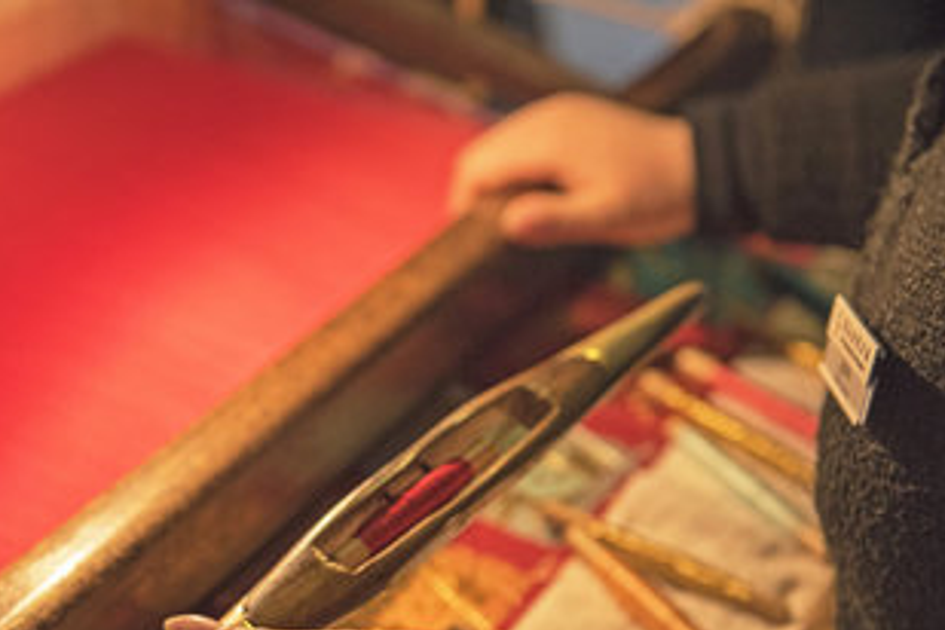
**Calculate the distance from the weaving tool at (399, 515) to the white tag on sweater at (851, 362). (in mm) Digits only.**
208

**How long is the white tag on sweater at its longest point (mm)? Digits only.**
56

